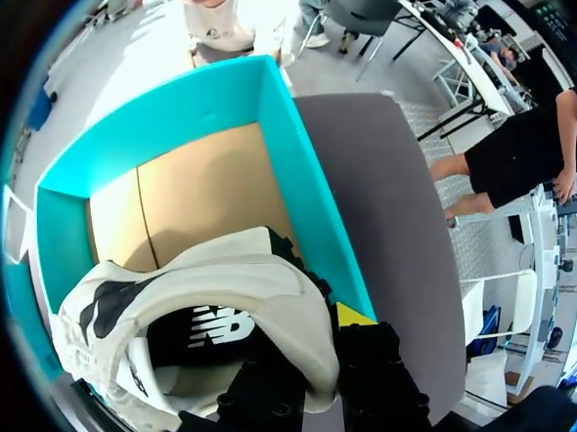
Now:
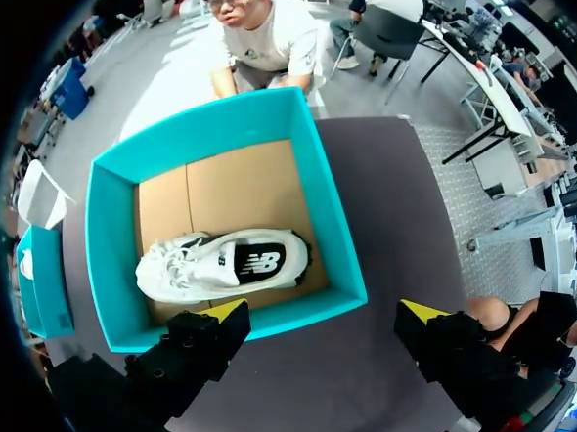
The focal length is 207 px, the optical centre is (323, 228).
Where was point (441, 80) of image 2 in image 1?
[413, 58]
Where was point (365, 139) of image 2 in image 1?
[346, 118]
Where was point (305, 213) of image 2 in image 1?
[282, 211]
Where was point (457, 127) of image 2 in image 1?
[429, 104]
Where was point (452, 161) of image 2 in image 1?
[427, 138]
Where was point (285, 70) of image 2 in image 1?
[250, 49]
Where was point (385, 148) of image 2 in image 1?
[370, 127]
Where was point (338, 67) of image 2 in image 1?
[307, 46]
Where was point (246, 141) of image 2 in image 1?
[205, 129]
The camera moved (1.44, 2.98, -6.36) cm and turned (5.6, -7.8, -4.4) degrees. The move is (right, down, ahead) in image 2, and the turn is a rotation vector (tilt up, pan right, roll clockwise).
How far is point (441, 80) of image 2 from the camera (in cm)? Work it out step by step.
Same point in image 1: (413, 58)
Lens distortion: too large to triangulate
Depth ≈ 182.1 cm
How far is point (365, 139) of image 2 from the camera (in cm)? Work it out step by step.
Same point in image 1: (346, 118)
Lens distortion: too large to triangulate
Depth ≈ 41.5 cm
